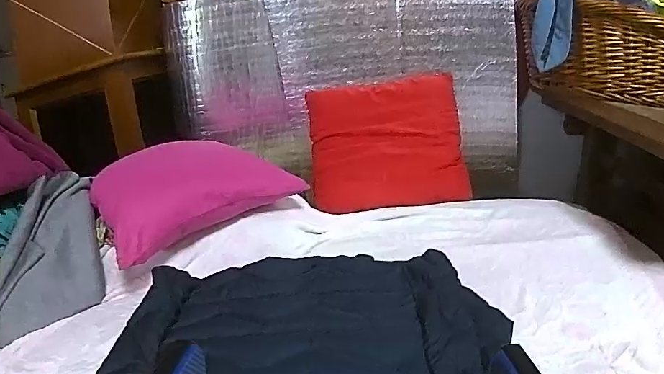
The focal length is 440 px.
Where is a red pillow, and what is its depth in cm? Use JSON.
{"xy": [387, 143], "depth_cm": 109.6}
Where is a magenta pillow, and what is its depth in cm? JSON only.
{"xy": [185, 189], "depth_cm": 78.2}
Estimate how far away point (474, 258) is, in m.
0.75
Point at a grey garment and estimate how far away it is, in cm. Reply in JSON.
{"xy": [49, 258], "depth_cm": 74.3}
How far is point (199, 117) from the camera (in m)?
1.24
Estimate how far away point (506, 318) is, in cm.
52.7
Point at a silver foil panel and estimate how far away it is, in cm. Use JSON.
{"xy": [337, 42], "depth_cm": 113.7}
